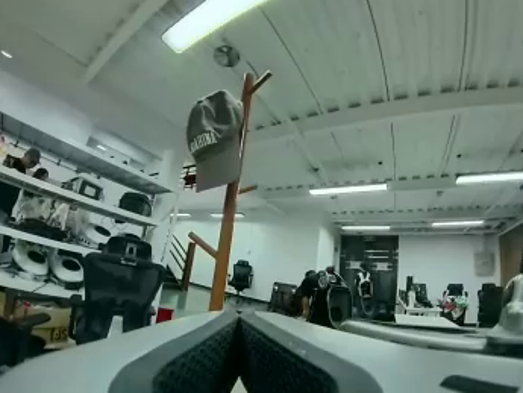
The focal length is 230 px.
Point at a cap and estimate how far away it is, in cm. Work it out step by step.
Pixel: (216, 122)
Edges: (187, 140), (238, 140)
Size in pixels = 238 - 187 = 51 px
Actual size: about 11.2 cm
Distance from the camera = focal length * actual size / size in pixels = 230 * 11.2 / 51 = 50.5 cm
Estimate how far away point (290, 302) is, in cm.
424.5
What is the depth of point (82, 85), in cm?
202.3
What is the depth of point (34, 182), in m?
1.362
